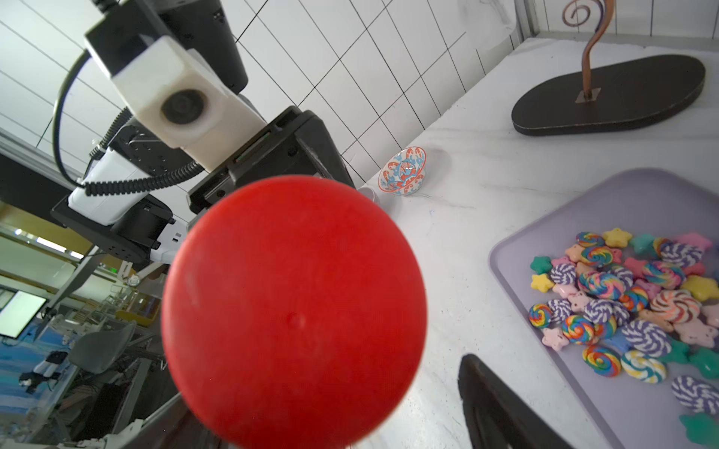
- the lilac tray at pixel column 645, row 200 offset from gripper (L/R): 14 in to the right.
- the lilac tray along-axis offset from fingertips: 9 in.
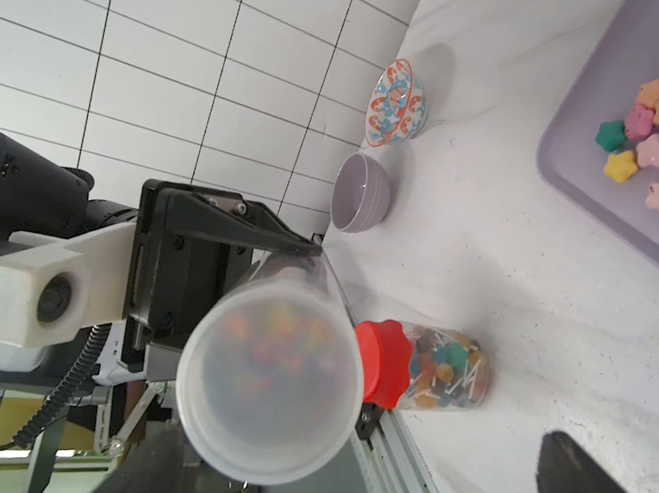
- the jar at pixel column 424, row 366 offset from gripper (L/R): 2 in to the right.
- the jar at pixel column 424, row 366 along-axis offset from fingertips: 9 in.
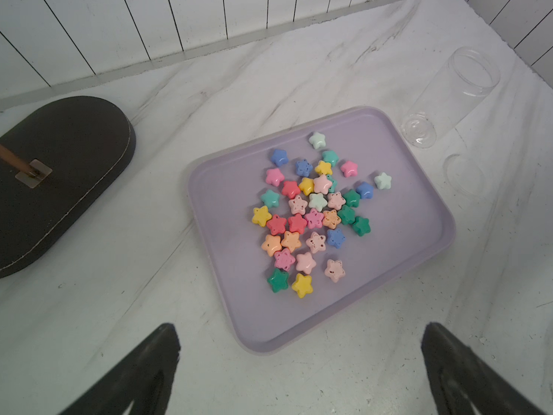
- the lilac tray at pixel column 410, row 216 offset from gripper (L/R): 6 in to the right.
- the lilac tray along-axis offset from fingertips: 9 in.
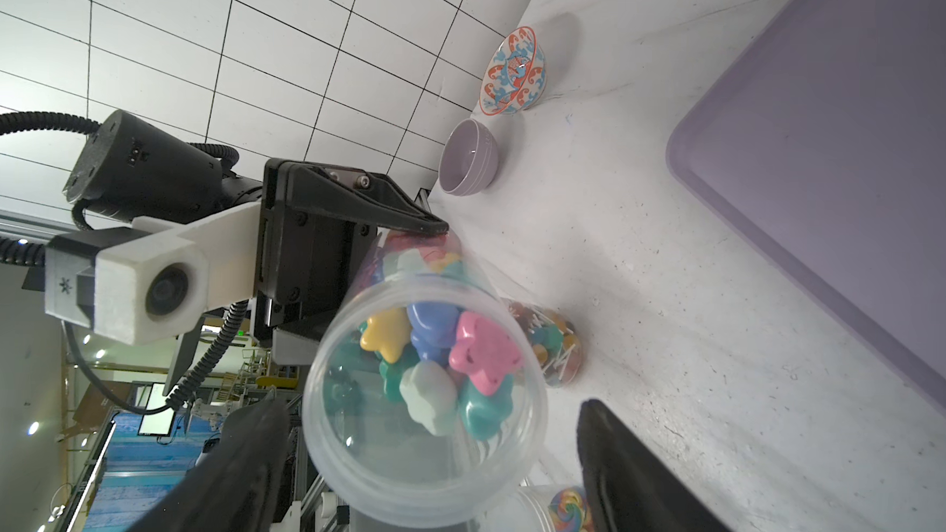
- the lilac tray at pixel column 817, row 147 offset from gripper (L/R): 10 in to the right.
- the lilac tray along-axis offset from fingertips: 7 in.
